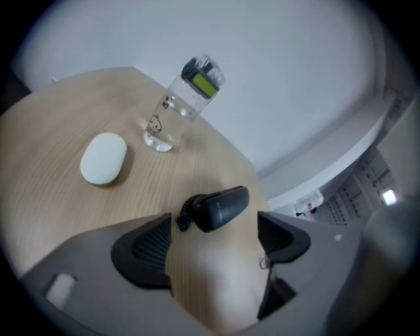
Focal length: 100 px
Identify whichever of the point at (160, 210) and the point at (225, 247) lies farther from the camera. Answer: The point at (225, 247).
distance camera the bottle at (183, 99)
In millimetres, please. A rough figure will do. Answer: Roughly 126 mm.
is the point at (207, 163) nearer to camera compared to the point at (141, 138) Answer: No.
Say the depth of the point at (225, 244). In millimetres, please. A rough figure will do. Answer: Roughly 172 mm.
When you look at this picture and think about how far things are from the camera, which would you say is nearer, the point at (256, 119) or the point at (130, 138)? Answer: The point at (130, 138).
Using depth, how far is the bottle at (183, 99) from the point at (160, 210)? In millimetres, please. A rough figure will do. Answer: Roughly 166 mm.
